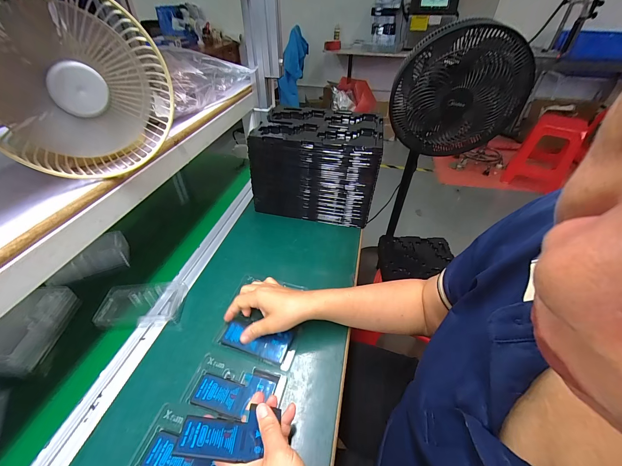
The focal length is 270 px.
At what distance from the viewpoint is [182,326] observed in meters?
0.439

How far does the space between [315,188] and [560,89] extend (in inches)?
92.53

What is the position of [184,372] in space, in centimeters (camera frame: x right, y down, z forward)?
(-17.9, 19.8, 38.3)

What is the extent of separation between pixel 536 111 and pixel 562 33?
526 mm

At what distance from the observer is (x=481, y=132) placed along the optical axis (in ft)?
2.459

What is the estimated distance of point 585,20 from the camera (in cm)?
155.7

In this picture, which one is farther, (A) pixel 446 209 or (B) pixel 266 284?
(A) pixel 446 209

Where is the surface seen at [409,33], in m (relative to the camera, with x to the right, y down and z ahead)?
(0.724, -1.464, 1.985)

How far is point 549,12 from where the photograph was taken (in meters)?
1.783

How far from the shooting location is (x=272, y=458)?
25.3 cm

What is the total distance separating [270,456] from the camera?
0.255m

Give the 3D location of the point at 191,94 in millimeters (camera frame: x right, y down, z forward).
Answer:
(-231, -267, 521)

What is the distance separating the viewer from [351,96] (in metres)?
2.550

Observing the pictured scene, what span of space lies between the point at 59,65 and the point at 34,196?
154 millimetres

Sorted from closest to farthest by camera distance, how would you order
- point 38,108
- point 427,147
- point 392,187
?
point 38,108 → point 427,147 → point 392,187

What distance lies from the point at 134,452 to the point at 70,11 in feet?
1.630

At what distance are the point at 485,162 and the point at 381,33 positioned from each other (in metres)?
1.277

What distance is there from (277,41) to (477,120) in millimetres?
555

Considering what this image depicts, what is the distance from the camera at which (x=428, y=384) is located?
0.912 feet

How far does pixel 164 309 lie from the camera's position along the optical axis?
1.556ft

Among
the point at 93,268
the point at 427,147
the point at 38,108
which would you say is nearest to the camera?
the point at 38,108

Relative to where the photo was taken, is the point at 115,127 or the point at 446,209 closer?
the point at 115,127
